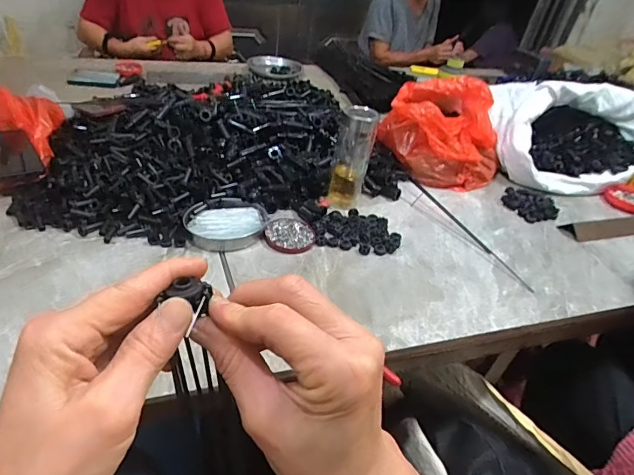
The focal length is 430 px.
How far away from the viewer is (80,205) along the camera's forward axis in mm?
628

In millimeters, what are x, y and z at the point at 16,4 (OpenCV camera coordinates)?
(-1171, -911, 1575)

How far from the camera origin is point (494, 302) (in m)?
0.65

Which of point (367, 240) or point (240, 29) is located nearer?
point (367, 240)

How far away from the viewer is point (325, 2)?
2.03 m

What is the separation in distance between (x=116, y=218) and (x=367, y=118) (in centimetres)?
43.7

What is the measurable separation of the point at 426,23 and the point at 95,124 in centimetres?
153.4

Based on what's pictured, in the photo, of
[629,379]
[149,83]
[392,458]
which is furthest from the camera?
[149,83]

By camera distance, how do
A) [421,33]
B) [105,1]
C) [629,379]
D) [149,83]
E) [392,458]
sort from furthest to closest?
[421,33] > [105,1] > [149,83] > [629,379] > [392,458]

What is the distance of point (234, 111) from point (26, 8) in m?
1.36

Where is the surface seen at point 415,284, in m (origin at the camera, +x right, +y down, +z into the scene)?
(0.147, 0.071, 0.665)

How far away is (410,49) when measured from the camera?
6.129 feet

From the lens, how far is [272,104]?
1.03 m

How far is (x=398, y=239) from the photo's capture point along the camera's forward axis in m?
0.73

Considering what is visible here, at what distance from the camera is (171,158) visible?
746mm

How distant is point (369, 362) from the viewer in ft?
0.63

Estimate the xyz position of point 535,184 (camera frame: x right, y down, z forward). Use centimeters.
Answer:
(45.7, -11.2, 95.9)

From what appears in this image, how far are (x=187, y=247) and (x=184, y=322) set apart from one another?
456mm

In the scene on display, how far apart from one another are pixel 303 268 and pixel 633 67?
2.28 metres

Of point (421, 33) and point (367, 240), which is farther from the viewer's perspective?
point (421, 33)

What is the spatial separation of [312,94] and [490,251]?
638mm

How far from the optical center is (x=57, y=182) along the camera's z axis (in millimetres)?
678

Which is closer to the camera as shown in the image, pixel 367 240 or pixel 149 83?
pixel 367 240
